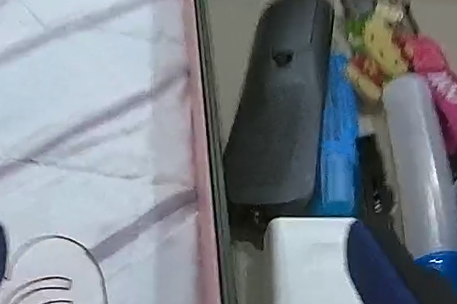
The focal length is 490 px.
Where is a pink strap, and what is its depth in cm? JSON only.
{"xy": [451, 92], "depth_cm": 23.3}
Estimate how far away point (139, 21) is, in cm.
30.5
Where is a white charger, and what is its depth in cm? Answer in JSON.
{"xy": [315, 290], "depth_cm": 16.4}
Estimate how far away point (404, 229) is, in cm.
18.8
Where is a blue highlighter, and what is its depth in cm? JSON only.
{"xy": [340, 144], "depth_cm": 21.3}
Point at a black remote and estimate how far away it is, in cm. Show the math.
Location: (281, 113)
Edge pixels: (238, 102), (323, 112)
Apparent span = √((323 − 238)² + (112 − 102)²) = 86 px
Real span ≈ 4.2 cm
Depth = focal length × real span / apparent span = 490 × 4.2 / 86 = 23.9 cm
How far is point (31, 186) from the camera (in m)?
0.221
